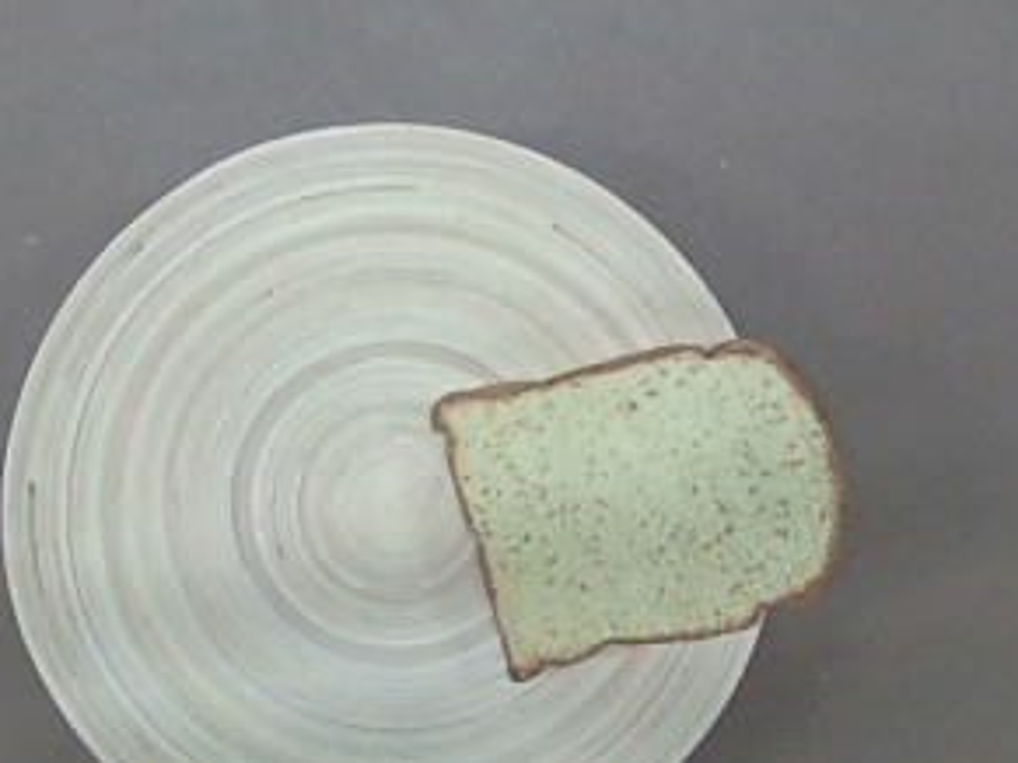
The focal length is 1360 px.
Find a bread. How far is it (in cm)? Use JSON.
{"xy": [655, 495], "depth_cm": 50.7}
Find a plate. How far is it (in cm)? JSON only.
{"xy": [257, 624], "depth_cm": 54.7}
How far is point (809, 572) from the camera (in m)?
0.494
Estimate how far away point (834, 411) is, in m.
0.552
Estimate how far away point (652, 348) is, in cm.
51.8
